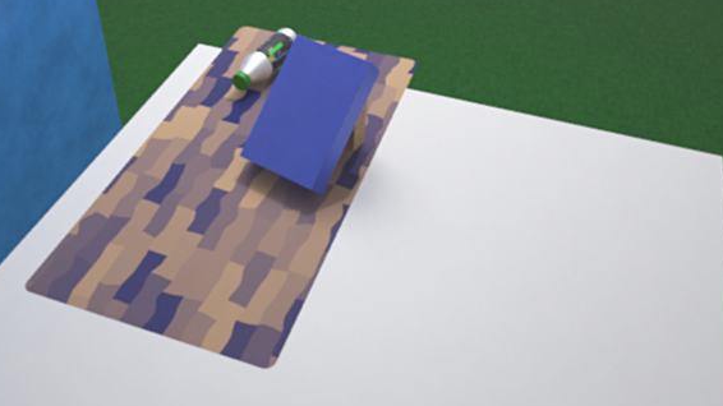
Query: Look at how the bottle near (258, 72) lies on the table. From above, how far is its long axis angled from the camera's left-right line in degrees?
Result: ~62°
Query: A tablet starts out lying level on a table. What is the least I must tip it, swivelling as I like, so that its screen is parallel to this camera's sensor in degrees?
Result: ~46°
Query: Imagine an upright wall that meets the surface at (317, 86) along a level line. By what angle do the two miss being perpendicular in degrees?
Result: ~42°
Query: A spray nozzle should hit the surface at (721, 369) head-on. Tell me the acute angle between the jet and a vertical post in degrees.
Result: ~0°
